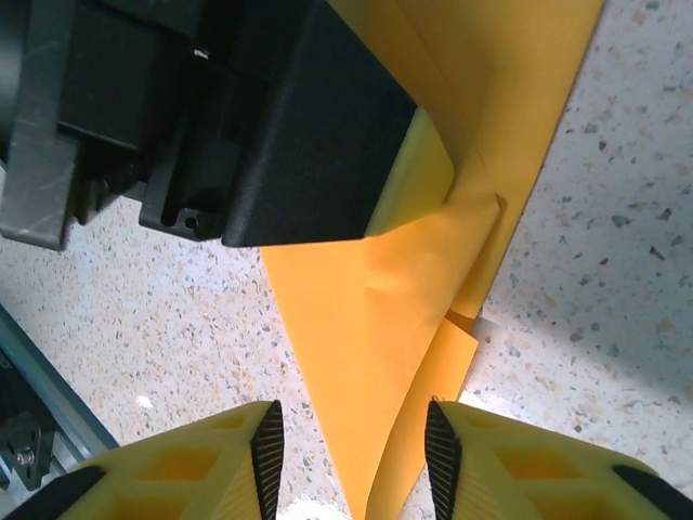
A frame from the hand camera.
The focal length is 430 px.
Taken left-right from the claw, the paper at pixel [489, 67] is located 4.2 cm to the right.
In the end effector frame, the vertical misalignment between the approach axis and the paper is 6.9 cm up.
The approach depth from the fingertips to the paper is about 7.4 cm.
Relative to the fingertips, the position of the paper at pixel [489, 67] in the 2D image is higher.
